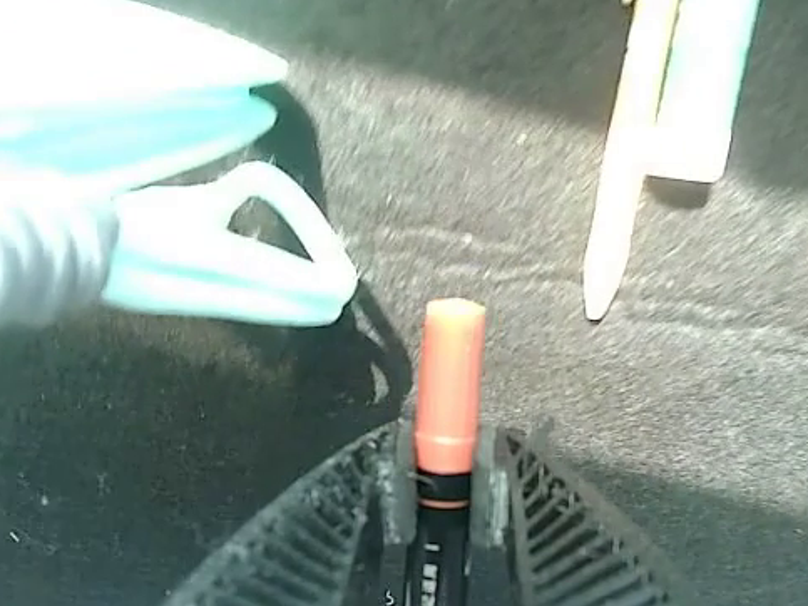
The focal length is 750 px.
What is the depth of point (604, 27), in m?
0.217
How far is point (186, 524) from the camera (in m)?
0.250
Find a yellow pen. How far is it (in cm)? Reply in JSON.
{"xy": [626, 159], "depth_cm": 22.3}
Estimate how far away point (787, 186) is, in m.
0.226
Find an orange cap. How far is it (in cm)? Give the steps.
Position in the image: (450, 379)
Opposite edges: (418, 384), (478, 387)
Span in the image = √((478 - 418)² + (387 - 384)²) = 60 px
True span ≈ 1.1 cm
Depth = focal length × true span / span in the image = 750 × 1.1 / 60 = 13.8 cm
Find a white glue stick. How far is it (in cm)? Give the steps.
Position in the image: (715, 57)
Opposite edges: (672, 50), (744, 65)
Span in the image = √((744 - 672)² + (65 - 50)²) = 74 px
True span ≈ 2.1 cm
Depth = focal length × true span / span in the image = 750 × 2.1 / 74 = 21.3 cm
